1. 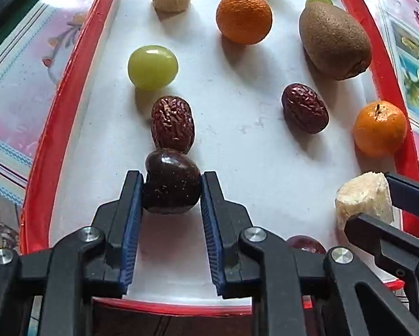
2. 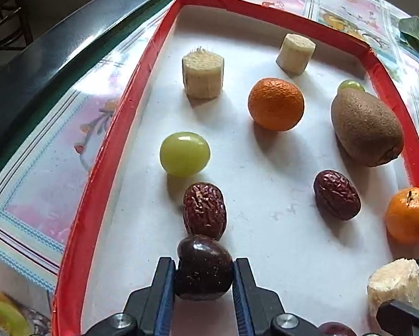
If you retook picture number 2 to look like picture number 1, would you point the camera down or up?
Down.
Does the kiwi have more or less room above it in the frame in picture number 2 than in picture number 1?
More.
